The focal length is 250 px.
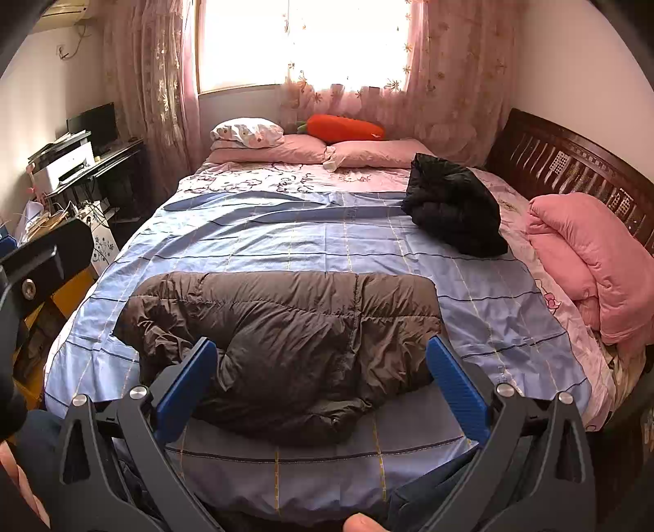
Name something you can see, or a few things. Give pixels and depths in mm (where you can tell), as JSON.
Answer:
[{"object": "window", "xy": [298, 37]}, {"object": "bed", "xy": [490, 310], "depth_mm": 512}, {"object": "headboard", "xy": [572, 163]}]

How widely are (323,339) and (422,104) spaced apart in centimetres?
165.7

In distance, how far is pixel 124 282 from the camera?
1.768 ft

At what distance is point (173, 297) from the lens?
1.241ft

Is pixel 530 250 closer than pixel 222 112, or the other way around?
pixel 530 250

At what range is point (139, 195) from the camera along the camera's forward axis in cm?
148.4

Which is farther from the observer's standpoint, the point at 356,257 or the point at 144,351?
the point at 356,257

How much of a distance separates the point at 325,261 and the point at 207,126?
1484 mm

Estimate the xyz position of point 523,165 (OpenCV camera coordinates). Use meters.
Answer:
(1.331, -0.676, 1.166)

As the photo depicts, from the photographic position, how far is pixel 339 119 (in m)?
1.346

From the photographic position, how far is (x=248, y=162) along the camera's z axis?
1.243 m

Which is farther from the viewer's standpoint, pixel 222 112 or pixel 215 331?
pixel 222 112

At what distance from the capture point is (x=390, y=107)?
135.2 centimetres

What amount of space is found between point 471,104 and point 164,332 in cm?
200.7

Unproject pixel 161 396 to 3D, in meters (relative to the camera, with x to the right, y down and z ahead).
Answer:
(-0.058, 0.046, 0.066)

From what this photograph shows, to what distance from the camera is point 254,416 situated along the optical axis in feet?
0.921

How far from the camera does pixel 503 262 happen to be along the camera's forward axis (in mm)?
649

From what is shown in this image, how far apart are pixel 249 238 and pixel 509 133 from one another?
1.898 metres
